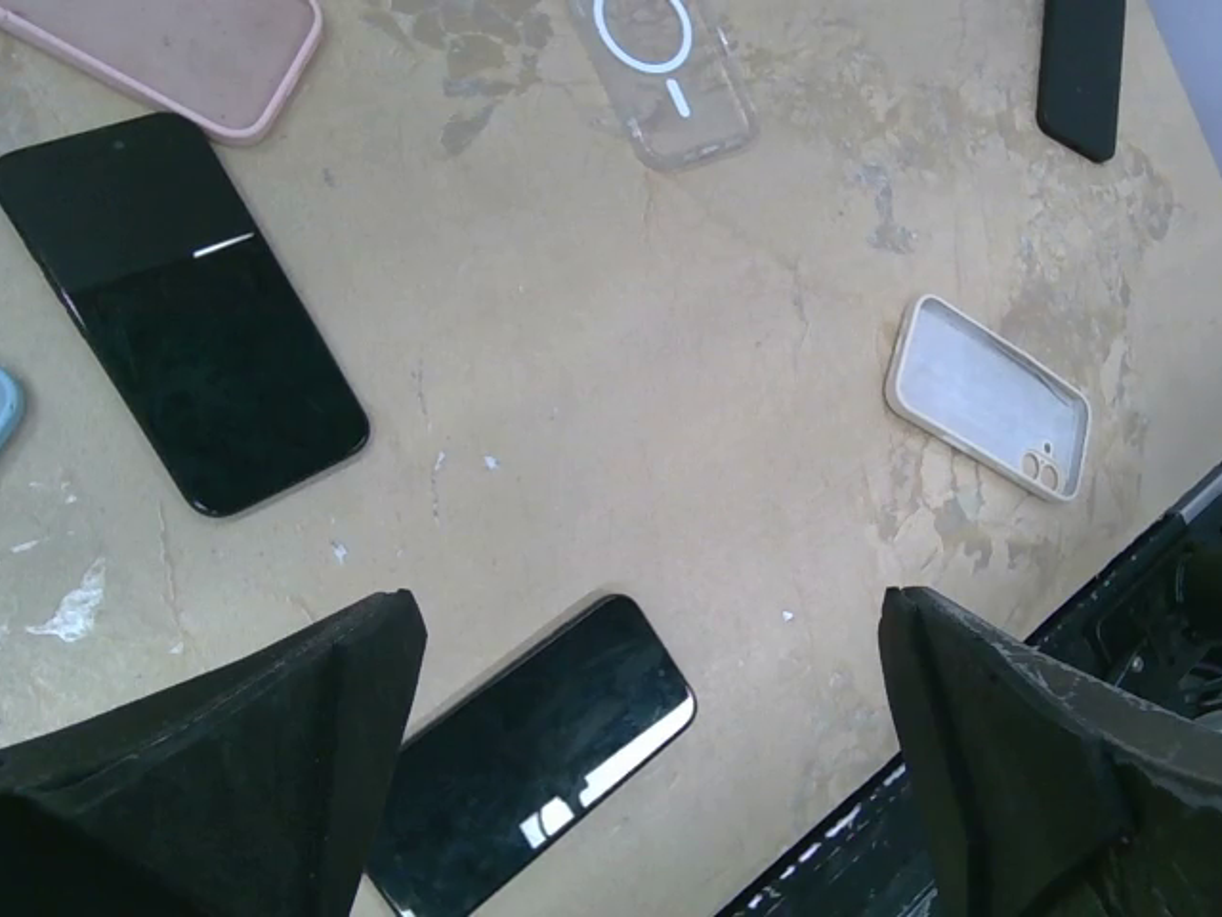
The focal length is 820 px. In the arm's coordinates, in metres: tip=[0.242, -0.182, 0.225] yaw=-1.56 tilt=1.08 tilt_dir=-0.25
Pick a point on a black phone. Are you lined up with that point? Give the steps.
Black phone: pixel (119, 199)
Spot straight below the gripper: (450, 614)
Error right in the picture ≈ -0.130 m
Error up in the picture ≈ 0.148 m
Picture right, in the arm's axes = (cos(yaw), sin(yaw)) = (cos(-1.56), sin(-1.56)) = (0.011, -1.000)
Picture up, in the arm's axes = (-sin(yaw), cos(yaw)) = (1.000, 0.011)
Move = error right × picture right + error up × picture up = -0.130 × (0.011, -1.000) + 0.148 × (1.000, 0.011) = (0.147, 0.132) m
Goal = tip + move = (0.242, -0.182) + (0.147, 0.132) = (0.389, -0.050) m
Length of the move = √(0.147² + 0.132²) = 0.198 m
Lined up (within 0.02 m)? 0.198 ≥ 0.02, so no
